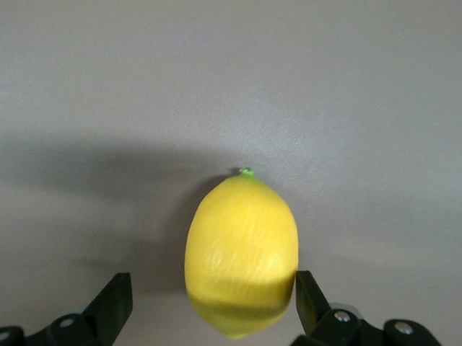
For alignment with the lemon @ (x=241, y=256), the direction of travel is right.
